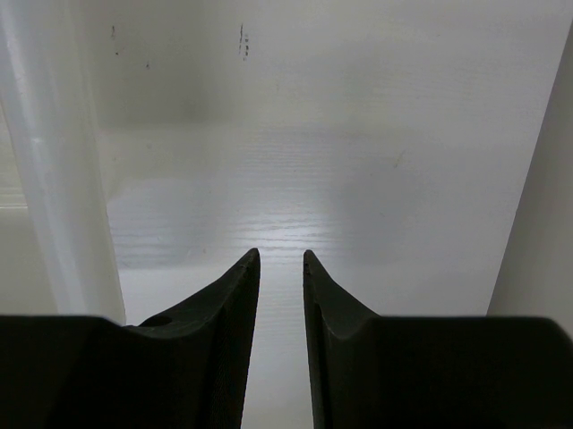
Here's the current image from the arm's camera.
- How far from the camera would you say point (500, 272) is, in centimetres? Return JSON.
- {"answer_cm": 31.4}
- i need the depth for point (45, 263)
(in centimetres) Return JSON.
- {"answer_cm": 22.2}
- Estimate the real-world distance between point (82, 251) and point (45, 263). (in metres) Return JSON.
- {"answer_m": 0.026}
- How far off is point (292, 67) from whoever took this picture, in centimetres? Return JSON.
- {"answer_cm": 21.6}
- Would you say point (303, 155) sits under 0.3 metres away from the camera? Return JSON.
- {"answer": true}
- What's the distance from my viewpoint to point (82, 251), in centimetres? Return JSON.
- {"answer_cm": 22.0}
